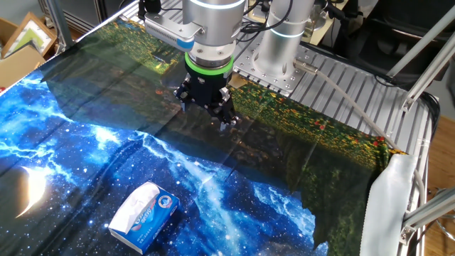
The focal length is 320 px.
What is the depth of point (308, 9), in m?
0.953
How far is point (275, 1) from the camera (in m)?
0.973
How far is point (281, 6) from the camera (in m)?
0.952
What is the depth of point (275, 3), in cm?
97.2
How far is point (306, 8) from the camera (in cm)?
94.6
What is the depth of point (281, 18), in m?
0.974
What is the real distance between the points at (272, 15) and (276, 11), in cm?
2.5
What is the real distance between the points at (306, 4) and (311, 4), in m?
0.026
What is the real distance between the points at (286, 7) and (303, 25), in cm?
8.8
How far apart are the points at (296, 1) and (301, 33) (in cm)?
12.4
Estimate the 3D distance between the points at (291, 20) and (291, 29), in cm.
3.0
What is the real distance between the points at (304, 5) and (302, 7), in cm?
0.8
